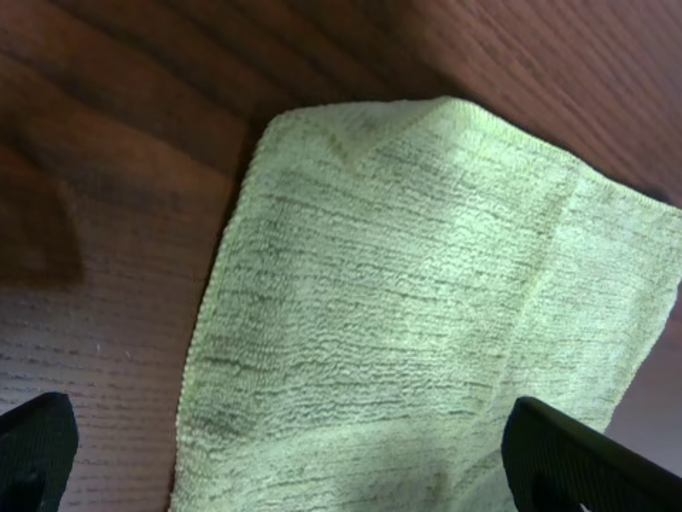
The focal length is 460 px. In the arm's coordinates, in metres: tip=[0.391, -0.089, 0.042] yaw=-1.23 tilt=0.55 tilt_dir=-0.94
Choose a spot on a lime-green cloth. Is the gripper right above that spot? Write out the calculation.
Lime-green cloth: at (446, 275)
Spot straight below the gripper: (192, 324)
Error right in the picture ≈ 0.095 m
Error up in the picture ≈ 0.004 m
Picture right, in the arm's axes = (cos(yaw), sin(yaw)) = (cos(-1.23), sin(-1.23)) = (0.334, -0.942)
Picture up, in the arm's axes = (-sin(yaw), cos(yaw)) = (0.942, 0.334)
Move = error right × picture right + error up × picture up = 0.095 × (0.334, -0.942) + 0.004 × (0.942, 0.334) = (0.035, -0.088) m
Goal = tip + move = (0.391, -0.089) + (0.035, -0.088) = (0.426, -0.177) m
Length of the move = √(0.035² + (-0.088)²) = 0.095 m
Lined up (within 0.02 m)? 0.095 ≥ 0.02, so no
